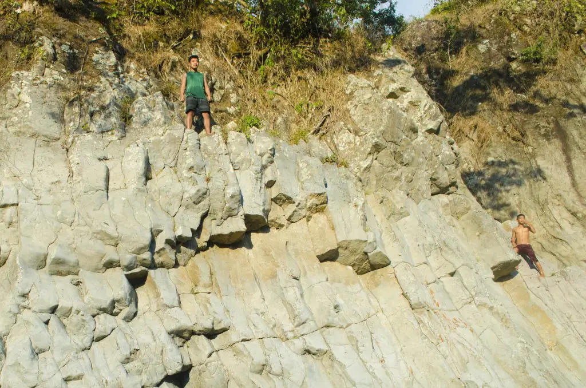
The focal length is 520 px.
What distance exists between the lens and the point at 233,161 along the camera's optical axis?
7.30m

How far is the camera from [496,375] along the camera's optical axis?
724cm

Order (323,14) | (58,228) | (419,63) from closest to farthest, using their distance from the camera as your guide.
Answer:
(58,228) → (323,14) → (419,63)

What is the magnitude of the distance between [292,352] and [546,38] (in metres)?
10.9

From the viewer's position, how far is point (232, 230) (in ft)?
22.1

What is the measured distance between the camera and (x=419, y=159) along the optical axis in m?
9.19

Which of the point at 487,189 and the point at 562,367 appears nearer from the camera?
the point at 562,367

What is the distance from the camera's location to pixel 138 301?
5.86 metres

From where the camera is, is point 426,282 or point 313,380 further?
point 426,282

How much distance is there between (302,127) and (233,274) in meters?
3.24

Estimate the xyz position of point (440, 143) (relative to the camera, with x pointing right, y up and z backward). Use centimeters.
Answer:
(278, 96, -982)

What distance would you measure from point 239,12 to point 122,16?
2.33 meters

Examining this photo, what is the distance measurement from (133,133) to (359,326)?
4.03m

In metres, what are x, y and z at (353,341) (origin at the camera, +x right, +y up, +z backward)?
(0.80, -1.95, -6.85)

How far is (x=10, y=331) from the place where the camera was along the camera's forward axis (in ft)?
15.9

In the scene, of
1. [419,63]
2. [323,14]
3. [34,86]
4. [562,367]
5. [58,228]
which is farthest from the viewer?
[419,63]

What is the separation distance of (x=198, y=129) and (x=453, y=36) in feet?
26.4

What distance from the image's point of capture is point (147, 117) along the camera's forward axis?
7.25m

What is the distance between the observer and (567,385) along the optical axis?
8.00 metres

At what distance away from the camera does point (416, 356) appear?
23.0 feet

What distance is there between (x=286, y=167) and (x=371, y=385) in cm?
322

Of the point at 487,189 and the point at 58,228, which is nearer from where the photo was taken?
the point at 58,228

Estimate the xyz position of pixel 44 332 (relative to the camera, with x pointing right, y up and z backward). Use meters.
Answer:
(-2.38, -1.32, -4.97)
